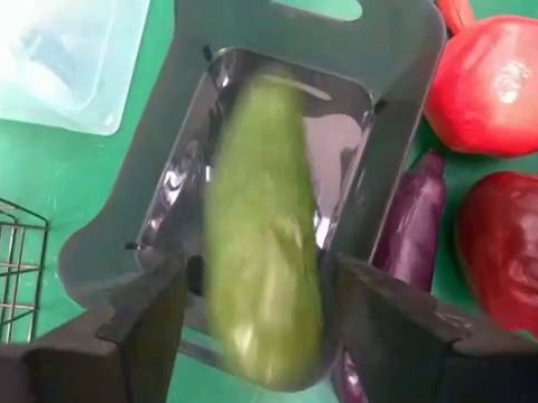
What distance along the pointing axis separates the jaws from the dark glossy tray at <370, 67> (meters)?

0.140

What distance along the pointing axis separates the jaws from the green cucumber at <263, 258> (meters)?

0.033

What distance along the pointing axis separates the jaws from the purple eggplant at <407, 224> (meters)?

0.094

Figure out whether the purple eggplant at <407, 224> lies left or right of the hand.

right

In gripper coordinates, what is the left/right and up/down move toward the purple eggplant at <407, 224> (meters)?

right 0.093 and down 0.025

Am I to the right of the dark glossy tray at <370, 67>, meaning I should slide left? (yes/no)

no

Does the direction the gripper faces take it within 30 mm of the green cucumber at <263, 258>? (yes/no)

yes

